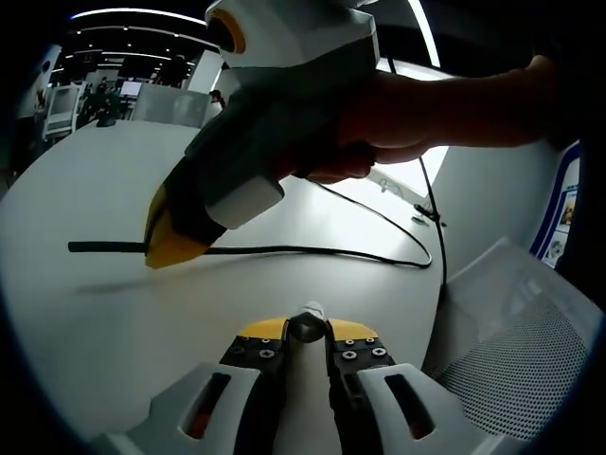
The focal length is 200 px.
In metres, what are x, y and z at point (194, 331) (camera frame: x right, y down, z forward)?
(-0.066, 0.060, 0.094)

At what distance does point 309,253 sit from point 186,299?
0.483ft

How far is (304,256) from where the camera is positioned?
221mm

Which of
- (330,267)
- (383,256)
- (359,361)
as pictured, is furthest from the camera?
(383,256)

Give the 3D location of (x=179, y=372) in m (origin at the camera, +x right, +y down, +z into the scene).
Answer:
(-0.065, 0.073, 0.068)

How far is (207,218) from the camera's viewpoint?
0.090m

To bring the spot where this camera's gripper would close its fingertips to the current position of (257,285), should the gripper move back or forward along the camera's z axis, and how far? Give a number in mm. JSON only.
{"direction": "forward", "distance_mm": 38}

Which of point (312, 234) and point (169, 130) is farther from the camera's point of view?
point (169, 130)

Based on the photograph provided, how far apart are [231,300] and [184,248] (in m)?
0.055

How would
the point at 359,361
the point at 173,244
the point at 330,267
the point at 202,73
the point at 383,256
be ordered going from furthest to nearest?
the point at 202,73, the point at 383,256, the point at 330,267, the point at 173,244, the point at 359,361

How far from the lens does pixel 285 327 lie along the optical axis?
0.315 feet

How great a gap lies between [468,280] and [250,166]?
1.368 ft

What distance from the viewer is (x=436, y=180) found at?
80.24 inches

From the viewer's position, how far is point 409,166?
2.337 metres

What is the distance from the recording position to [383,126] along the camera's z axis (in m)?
0.084

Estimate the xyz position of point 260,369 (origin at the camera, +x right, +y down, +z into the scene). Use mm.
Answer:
(-17, 52, 60)

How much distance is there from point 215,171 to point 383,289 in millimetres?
218

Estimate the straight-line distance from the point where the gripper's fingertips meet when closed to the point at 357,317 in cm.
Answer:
6.8

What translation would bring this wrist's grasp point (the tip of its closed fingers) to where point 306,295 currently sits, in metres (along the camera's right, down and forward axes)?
(-0.004, -0.002, 0.051)

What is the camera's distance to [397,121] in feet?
0.268

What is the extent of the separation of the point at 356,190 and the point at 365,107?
0.832 m

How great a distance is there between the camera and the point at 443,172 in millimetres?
1960

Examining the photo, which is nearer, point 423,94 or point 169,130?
point 423,94

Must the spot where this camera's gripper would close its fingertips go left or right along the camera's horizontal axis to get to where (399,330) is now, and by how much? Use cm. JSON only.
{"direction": "right", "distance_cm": 8.8}

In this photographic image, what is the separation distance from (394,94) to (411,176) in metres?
2.693

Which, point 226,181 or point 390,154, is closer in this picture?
point 226,181

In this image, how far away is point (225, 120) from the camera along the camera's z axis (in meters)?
0.081
